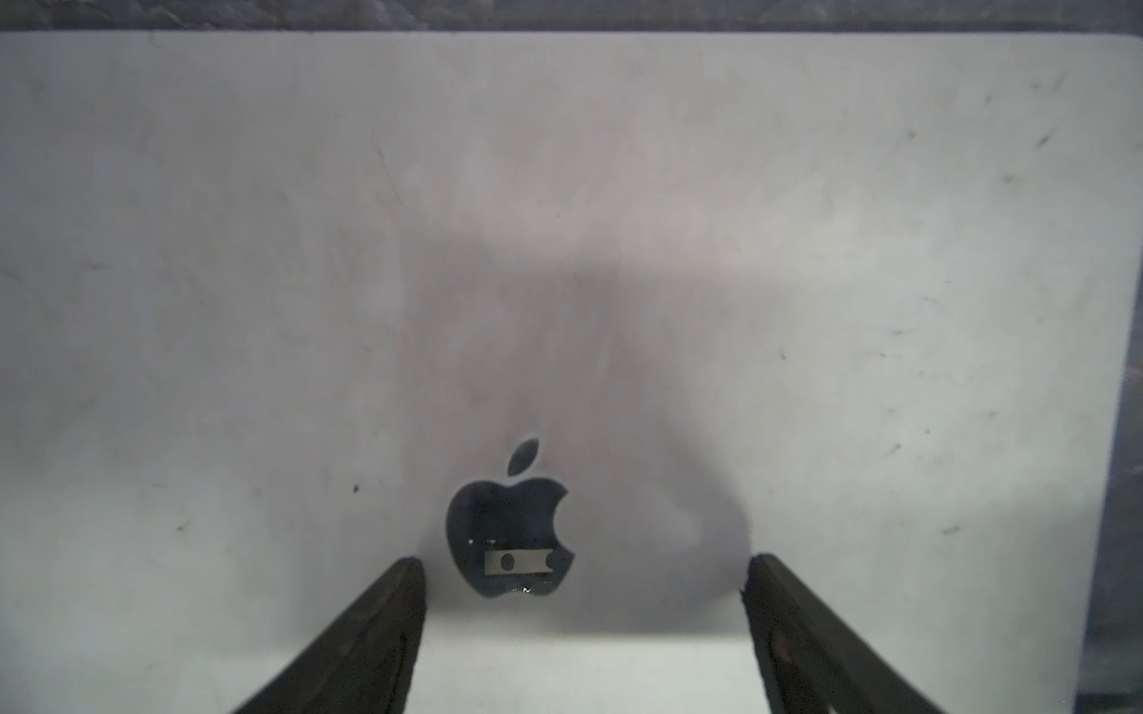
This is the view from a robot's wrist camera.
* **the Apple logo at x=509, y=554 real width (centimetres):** 2.6
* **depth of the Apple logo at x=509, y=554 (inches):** 3.8
